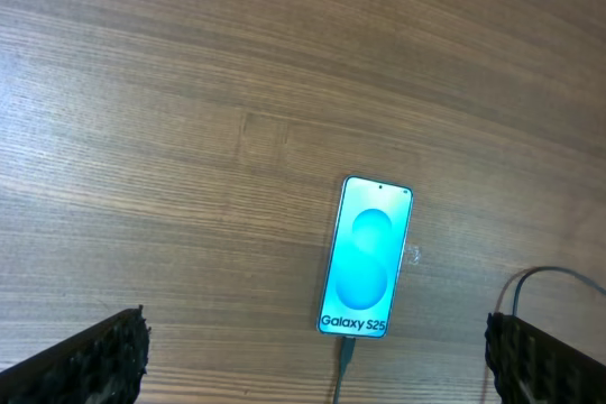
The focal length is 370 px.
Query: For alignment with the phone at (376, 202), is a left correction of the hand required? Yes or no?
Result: No.
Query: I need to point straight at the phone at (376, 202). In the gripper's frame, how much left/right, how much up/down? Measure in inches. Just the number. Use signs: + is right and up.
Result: 1.9, -3.0
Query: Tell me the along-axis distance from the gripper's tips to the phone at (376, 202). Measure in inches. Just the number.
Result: 9.2
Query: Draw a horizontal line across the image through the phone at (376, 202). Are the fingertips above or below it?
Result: Below.
